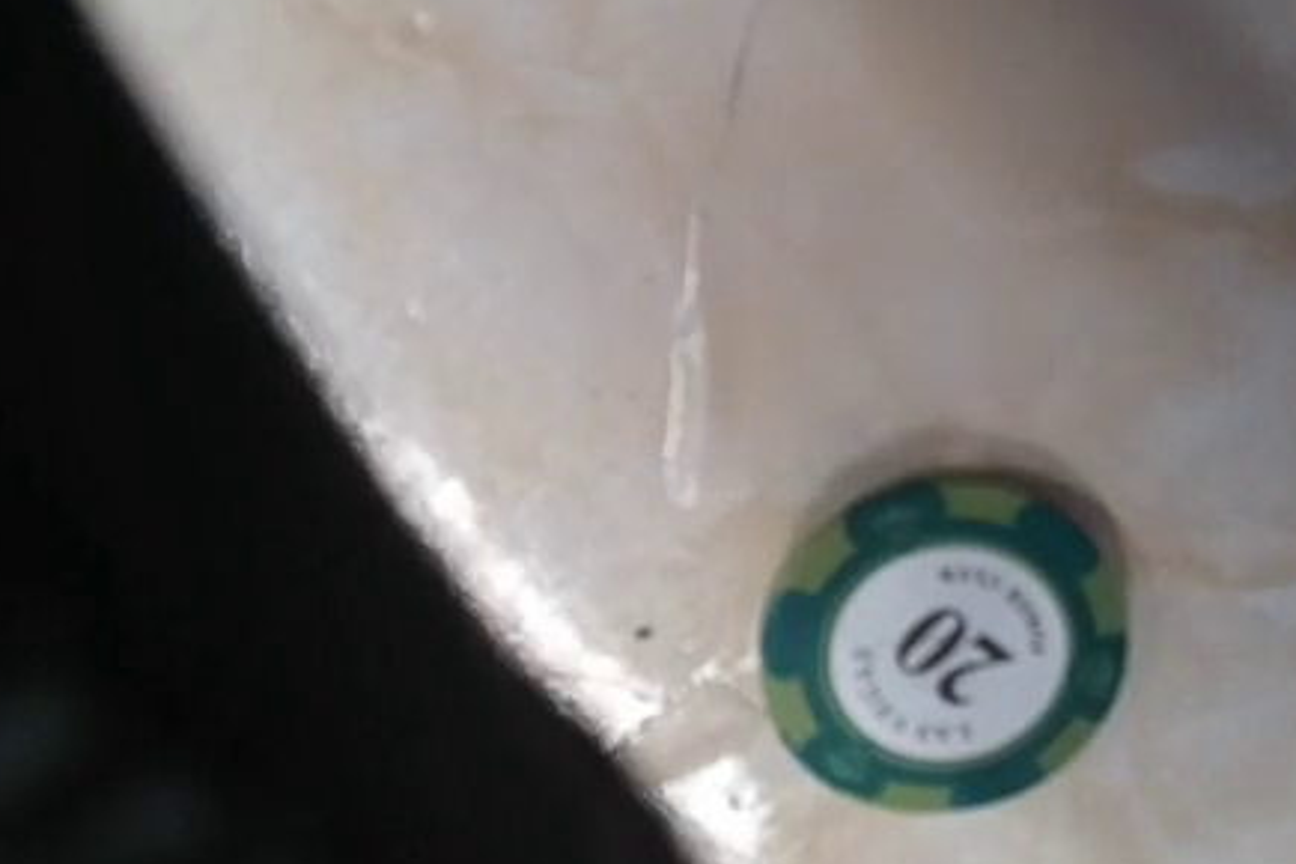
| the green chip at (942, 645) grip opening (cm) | 4.0 |
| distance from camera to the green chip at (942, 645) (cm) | 16.1 |
